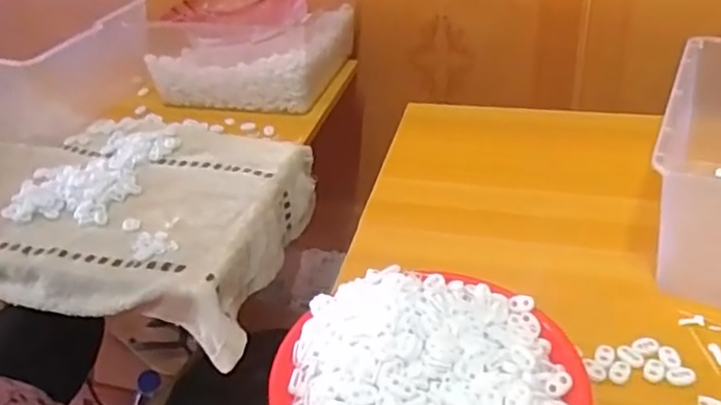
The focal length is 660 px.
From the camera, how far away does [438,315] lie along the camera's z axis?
0.55m

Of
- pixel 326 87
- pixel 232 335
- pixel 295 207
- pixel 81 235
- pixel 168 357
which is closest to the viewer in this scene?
pixel 232 335

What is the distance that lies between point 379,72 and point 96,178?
1.732 ft

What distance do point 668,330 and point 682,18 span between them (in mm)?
578

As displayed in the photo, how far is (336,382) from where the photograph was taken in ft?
1.70

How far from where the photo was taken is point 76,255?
0.70 meters

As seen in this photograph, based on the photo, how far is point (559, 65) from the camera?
105.4 centimetres

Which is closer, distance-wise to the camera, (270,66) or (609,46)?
(270,66)

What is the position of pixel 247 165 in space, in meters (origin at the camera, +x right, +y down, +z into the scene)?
(-0.144, -0.047, 0.830)

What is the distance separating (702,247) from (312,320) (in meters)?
0.45

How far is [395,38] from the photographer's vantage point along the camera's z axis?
3.589 feet

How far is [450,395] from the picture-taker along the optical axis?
1.669ft

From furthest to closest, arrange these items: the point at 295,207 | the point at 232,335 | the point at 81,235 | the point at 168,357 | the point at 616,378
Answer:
the point at 168,357
the point at 295,207
the point at 81,235
the point at 232,335
the point at 616,378

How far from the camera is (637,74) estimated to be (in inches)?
40.63

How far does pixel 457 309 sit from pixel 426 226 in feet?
0.61

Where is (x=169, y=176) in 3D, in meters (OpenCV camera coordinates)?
(-0.241, -0.033, 0.819)

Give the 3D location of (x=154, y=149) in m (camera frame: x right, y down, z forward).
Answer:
(-0.273, -0.071, 0.854)

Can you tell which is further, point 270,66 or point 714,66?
point 270,66

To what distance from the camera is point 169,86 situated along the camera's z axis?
3.148 feet

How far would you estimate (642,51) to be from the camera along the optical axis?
101.2 cm

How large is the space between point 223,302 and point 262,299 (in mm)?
565

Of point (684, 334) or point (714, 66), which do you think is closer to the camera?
point (684, 334)

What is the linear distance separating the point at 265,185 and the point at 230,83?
0.20 m
